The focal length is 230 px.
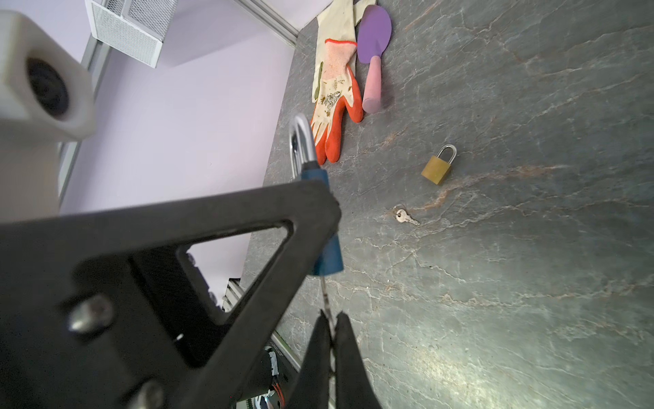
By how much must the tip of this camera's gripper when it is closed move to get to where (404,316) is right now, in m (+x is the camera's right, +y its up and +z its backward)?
(0.083, -0.075, -0.163)

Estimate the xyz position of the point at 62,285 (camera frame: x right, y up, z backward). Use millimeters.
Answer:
(-55, -17, -46)

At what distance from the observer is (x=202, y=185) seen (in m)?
0.595

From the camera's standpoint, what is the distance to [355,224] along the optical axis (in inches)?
13.53

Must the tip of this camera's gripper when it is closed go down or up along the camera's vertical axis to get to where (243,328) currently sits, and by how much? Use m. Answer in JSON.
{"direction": "up", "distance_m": 0.018}

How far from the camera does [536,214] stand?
0.626 ft

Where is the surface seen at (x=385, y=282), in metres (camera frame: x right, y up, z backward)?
(0.068, -0.099, -0.285)

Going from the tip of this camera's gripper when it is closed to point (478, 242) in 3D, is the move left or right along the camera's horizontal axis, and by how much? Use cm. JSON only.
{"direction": "right", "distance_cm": 14.1}

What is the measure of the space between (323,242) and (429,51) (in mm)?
336

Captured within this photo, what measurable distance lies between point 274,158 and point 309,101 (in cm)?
17.2

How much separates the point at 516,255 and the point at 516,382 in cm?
9.1

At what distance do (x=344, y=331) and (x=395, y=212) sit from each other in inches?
9.06

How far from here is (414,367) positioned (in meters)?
0.238

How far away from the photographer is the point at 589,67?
0.610ft

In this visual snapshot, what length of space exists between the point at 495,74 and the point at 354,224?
23.4cm

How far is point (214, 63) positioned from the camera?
0.607 m

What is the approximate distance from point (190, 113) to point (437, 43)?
564 mm

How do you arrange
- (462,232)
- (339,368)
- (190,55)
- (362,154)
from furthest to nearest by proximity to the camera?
(190,55), (362,154), (462,232), (339,368)

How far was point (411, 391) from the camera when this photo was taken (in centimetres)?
23.5

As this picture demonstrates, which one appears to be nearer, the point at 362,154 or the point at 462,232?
the point at 462,232

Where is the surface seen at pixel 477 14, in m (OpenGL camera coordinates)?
(0.172, 0.201, -0.270)

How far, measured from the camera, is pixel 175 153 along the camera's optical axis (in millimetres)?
560

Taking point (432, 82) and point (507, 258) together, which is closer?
point (507, 258)

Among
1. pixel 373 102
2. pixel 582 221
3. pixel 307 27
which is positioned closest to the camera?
pixel 582 221

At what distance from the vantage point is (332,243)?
7.9 centimetres

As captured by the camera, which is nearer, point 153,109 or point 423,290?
point 423,290

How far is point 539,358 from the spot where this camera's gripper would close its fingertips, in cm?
18.7
